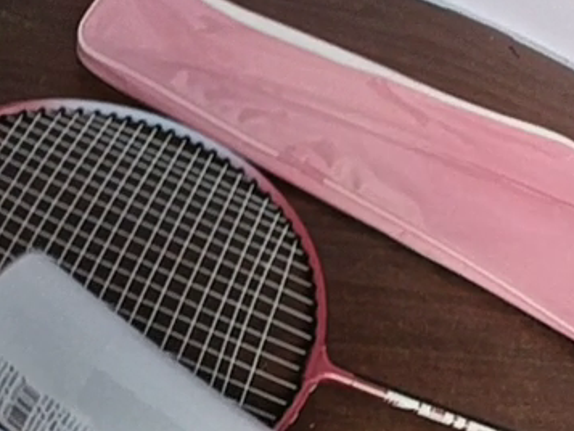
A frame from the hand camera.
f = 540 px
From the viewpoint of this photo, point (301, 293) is 0.291 meters away.
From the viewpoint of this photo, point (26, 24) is 0.314 meters away.
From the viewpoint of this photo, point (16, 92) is 0.291 meters away.
